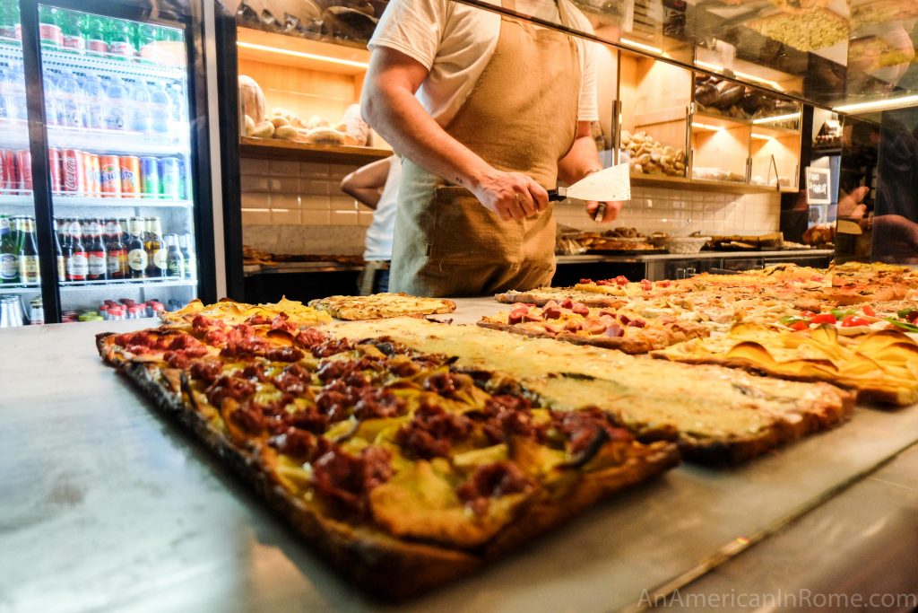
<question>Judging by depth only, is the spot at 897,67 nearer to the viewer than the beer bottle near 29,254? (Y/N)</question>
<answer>Y</answer>
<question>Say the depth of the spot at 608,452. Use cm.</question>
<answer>Close to 116.2 cm.</answer>
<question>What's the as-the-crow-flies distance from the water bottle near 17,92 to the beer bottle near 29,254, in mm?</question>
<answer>Straight line: 527 mm.</answer>
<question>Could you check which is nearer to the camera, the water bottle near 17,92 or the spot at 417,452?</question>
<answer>The spot at 417,452 is nearer the lens.</answer>
